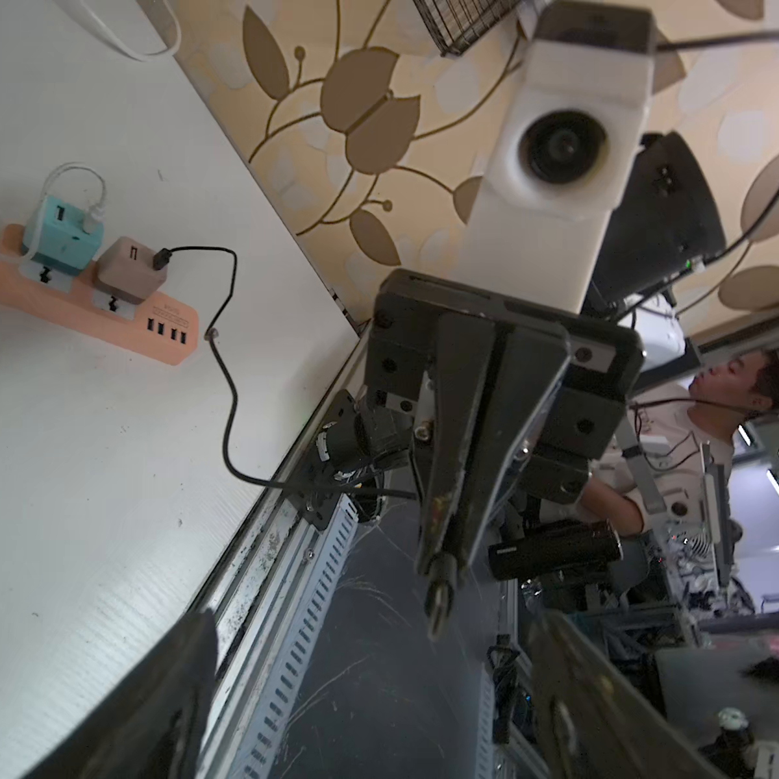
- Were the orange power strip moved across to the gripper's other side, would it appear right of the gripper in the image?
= yes
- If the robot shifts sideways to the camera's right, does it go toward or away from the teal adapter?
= away from
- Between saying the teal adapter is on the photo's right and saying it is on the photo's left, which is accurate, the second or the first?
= the second
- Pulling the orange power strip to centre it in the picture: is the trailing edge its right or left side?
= left
